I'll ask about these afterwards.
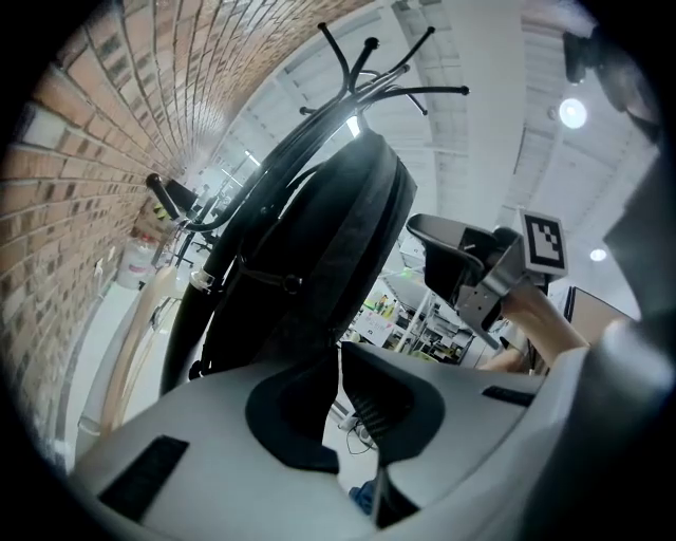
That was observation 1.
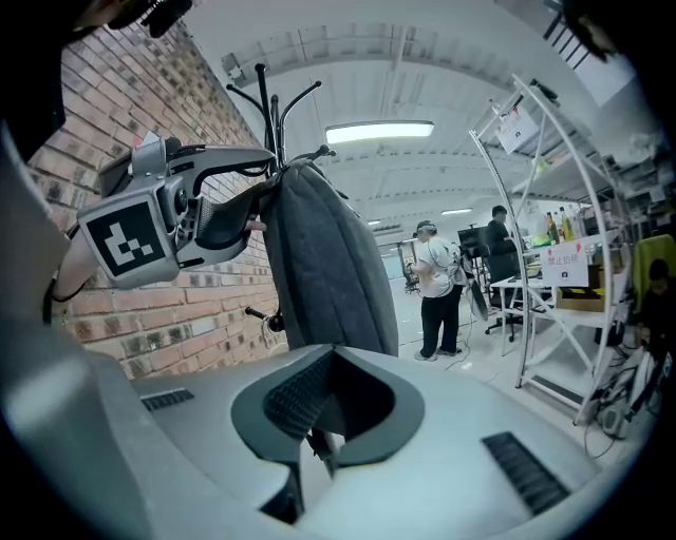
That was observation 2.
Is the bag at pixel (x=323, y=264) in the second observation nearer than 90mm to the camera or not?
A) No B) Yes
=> A
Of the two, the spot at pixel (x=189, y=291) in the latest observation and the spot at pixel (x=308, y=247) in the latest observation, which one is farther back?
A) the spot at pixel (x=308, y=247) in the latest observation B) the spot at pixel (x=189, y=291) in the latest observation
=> B
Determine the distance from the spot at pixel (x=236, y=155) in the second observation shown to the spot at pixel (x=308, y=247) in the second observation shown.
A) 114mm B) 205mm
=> A
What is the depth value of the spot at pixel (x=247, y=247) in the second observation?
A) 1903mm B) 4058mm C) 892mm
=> C
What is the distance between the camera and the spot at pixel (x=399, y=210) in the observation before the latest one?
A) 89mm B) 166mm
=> B
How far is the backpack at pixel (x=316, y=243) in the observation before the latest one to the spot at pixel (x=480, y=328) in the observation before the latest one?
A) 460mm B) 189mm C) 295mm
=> B
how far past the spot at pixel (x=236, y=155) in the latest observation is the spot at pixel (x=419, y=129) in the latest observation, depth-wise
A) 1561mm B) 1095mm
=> B
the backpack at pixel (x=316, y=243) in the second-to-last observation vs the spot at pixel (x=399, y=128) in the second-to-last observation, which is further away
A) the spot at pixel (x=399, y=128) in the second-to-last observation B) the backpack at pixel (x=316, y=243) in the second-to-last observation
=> A
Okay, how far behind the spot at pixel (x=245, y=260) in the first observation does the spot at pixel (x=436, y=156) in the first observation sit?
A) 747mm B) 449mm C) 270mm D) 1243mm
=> D
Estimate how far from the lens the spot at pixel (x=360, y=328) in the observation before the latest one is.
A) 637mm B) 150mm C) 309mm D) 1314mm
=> D
